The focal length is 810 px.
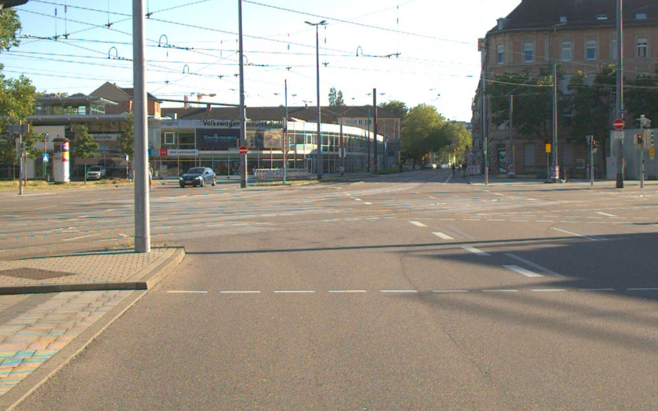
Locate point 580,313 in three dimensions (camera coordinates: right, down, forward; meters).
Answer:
(2.81, 1.15, 9.29)

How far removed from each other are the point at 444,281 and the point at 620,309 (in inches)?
108

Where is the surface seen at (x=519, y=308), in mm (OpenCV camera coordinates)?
(2203, 1130, 9571)

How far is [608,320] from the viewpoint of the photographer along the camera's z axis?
8.88 metres

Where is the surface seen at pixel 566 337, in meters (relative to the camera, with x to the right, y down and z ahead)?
(2.23, 1.18, 7.80)

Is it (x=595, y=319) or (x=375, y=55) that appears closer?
(x=595, y=319)

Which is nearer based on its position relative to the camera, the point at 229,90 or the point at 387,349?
the point at 387,349

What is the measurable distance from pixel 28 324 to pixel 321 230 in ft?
40.0

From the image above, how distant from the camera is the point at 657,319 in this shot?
889 cm

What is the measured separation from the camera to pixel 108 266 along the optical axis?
37.9 feet

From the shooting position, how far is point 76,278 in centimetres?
1039

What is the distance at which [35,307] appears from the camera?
29.2 ft

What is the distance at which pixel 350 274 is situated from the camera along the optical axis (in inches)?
477

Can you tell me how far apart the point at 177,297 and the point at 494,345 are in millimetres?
4015

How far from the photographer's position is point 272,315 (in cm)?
863

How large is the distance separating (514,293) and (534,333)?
270cm

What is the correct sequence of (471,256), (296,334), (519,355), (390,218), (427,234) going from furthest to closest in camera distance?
(390,218) > (427,234) > (471,256) > (296,334) > (519,355)

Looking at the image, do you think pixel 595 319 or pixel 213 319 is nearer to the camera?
pixel 213 319

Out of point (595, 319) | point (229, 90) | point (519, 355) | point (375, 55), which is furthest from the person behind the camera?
point (229, 90)

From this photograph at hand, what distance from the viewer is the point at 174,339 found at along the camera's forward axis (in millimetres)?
7386

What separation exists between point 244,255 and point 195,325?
6582 mm

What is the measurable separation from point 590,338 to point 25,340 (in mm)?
5150

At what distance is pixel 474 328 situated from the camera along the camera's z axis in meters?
8.14
